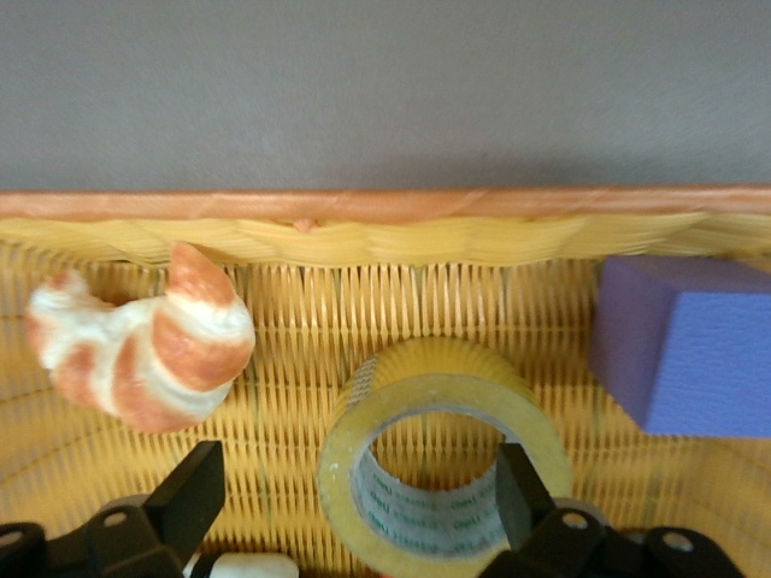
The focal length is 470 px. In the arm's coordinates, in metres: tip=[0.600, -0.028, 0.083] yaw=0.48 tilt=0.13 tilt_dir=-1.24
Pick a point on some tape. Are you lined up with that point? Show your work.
Tape: pixel (446, 464)
Going straight down, the gripper lands at: (367, 418)
Offset right in the picture ≈ 0.040 m
Offset up in the picture ≈ -0.055 m
Picture right, in the arm's axes = (cos(yaw), sin(yaw)) = (cos(0.48), sin(0.48)) = (0.887, 0.462)
Picture up, in the arm's axes = (-sin(yaw), cos(yaw)) = (-0.462, 0.887)
Move = offset right · picture right + offset up · picture up = 0.040 · (0.887, 0.462) + (-0.055) · (-0.462, 0.887) = (0.061, -0.030) m
New position = tip + move = (0.600, -0.028) + (0.061, -0.030) = (0.661, -0.058) m
Length of the move = √(0.061² + (-0.030)²) = 0.068 m
Lined up (within 0.02 m)? 0.068 ≥ 0.02, so no
